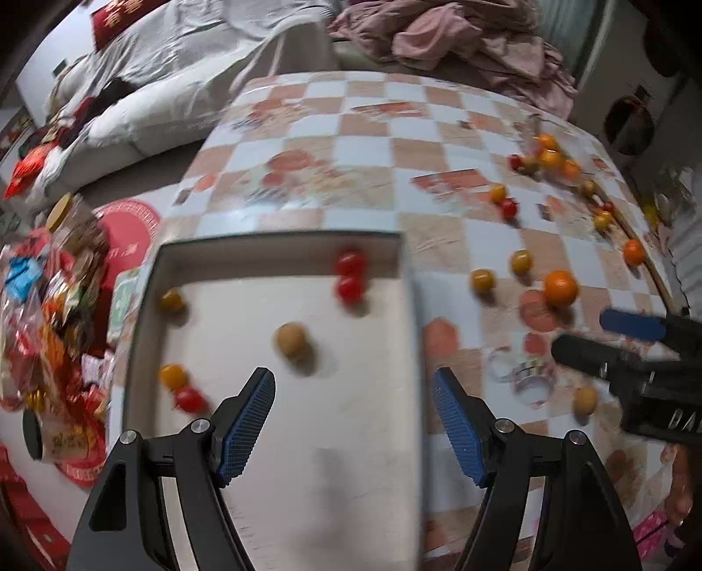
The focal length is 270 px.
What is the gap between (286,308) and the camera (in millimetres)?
202

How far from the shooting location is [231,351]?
0.187 meters

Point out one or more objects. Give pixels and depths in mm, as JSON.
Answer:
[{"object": "brown round fruit", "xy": [291, 341], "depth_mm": 168}, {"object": "shallow white tray", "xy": [408, 316], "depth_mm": 180}]

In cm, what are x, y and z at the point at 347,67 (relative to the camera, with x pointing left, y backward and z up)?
(2.0, -65.3, 77.0)

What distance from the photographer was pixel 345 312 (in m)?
0.201

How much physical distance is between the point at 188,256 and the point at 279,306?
0.099m

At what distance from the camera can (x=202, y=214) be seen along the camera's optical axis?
9.63 inches

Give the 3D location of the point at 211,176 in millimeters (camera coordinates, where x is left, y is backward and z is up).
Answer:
(171, -268, 148)

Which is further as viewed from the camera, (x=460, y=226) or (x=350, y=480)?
(x=460, y=226)

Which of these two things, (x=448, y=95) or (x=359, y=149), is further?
(x=448, y=95)

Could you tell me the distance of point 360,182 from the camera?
10.11 inches

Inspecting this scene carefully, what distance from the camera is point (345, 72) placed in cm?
37.0

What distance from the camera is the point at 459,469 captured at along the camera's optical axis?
15.8cm

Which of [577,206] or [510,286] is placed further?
[577,206]

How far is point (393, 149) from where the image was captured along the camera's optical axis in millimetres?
280

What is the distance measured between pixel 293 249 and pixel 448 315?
132mm

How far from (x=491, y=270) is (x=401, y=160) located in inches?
6.15

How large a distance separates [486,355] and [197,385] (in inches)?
8.83
